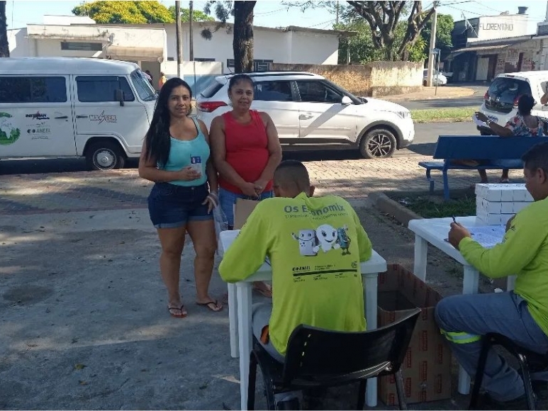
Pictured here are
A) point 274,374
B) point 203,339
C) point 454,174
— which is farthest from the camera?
point 454,174

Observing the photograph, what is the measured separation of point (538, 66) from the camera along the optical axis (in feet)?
133

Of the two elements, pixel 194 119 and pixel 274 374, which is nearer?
pixel 274 374

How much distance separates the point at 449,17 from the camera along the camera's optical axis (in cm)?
6179

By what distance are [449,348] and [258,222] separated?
1.35 m

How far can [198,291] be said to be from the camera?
4612mm

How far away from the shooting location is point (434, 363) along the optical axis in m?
3.21

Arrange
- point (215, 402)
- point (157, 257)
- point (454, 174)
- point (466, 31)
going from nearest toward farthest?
point (215, 402) → point (157, 257) → point (454, 174) → point (466, 31)

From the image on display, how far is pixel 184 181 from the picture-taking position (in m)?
4.10

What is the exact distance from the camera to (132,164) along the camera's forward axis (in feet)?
37.8

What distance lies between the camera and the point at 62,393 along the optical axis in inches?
133

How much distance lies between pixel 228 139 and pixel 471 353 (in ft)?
7.79

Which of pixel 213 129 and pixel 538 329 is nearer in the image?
pixel 538 329

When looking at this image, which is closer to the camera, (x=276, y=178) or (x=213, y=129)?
(x=276, y=178)

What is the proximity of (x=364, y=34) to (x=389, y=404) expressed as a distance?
3965cm

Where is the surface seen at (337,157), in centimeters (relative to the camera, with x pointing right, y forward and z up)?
(136, 1212, 102)

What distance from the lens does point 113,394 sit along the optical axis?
3.37 m

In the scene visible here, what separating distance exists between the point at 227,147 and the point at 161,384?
6.02 ft

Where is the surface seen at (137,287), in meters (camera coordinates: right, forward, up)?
(-1.21, 5.02, -0.72)

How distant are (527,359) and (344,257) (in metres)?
0.99

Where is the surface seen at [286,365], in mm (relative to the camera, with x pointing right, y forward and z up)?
(51, 2401, -673)

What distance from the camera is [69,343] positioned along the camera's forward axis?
4.00 meters

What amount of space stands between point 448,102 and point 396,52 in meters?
10.2
